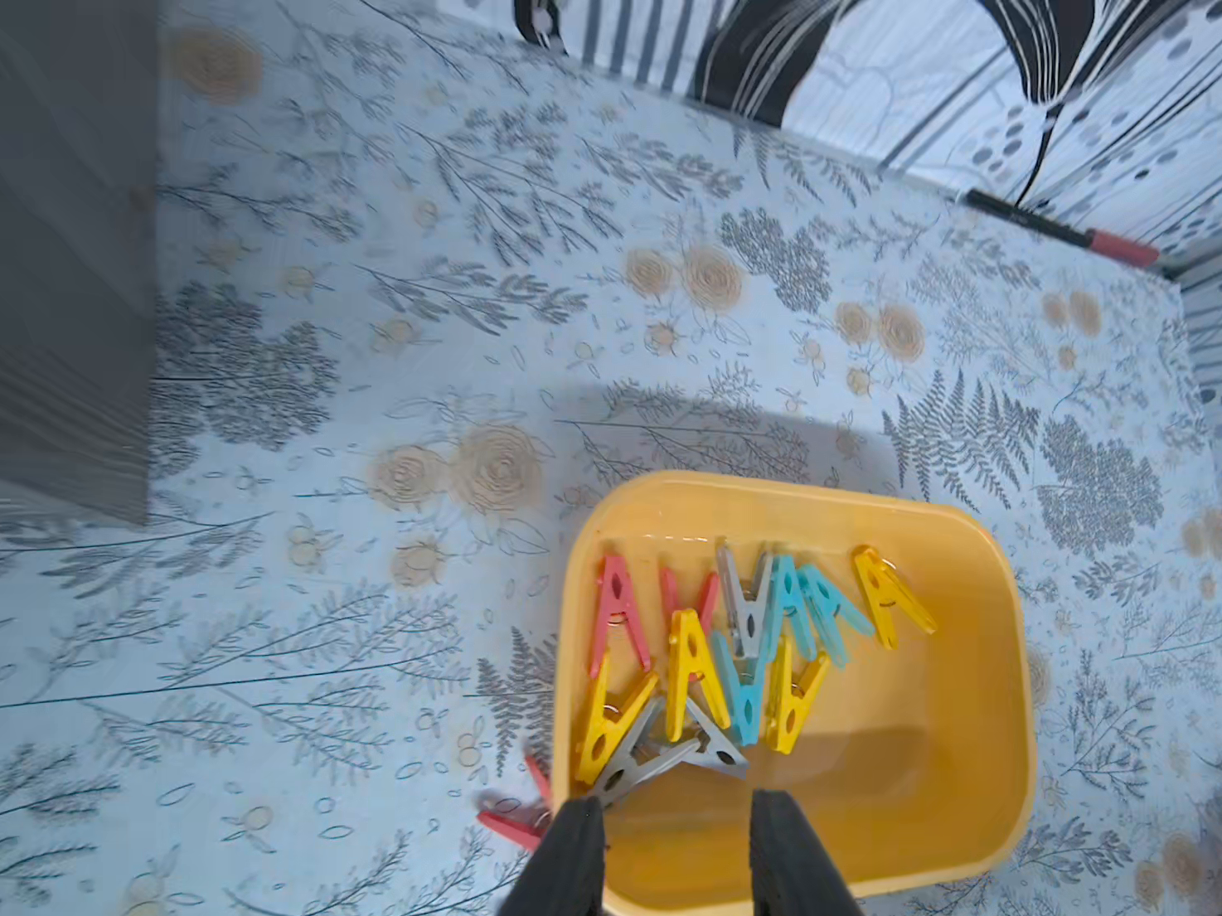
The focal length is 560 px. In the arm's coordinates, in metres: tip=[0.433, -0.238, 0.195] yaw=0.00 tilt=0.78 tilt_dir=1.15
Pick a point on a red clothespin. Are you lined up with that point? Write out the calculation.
Red clothespin: at (618, 603)
Going straight down, the gripper lands at: (521, 703)
Offset right in the picture ≈ 0.042 m
Offset up in the picture ≈ 0.042 m
Picture right, in the arm's axes = (cos(yaw), sin(yaw)) = (cos(0.00), sin(0.00)) = (1.000, 0.000)
Picture up, in the arm's axes = (-sin(yaw), cos(yaw)) = (0.000, 1.000)
Move = offset right × picture right + offset up × picture up = 0.042 × (1.000, 0.000) + 0.042 × (0.000, 1.000) = (0.042, 0.042) m
Target = tip + move = (0.433, -0.238) + (0.042, 0.042) = (0.475, -0.196) m
Length of the move = √(0.042² + 0.042²) = 0.059 m
Lined up (within 0.02 m)? 0.059 ≥ 0.02, so no
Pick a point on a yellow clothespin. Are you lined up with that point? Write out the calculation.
Yellow clothespin: at (889, 595)
Going straight down, the gripper lands at: (521, 703)
Offset right in the picture ≈ 0.208 m
Offset up in the picture ≈ 0.049 m
Picture right, in the arm's axes = (cos(yaw), sin(yaw)) = (cos(0.00), sin(0.00)) = (1.000, 0.000)
Picture up, in the arm's axes = (-sin(yaw), cos(yaw)) = (0.000, 1.000)
Move = offset right × picture right + offset up × picture up = 0.208 × (1.000, 0.000) + 0.049 × (0.000, 1.000) = (0.208, 0.049) m
Target = tip + move = (0.433, -0.238) + (0.208, 0.049) = (0.641, -0.189) m
Length of the move = √(0.208² + 0.049²) = 0.214 m
Lined up (within 0.02 m)? 0.214 ≥ 0.02, so no
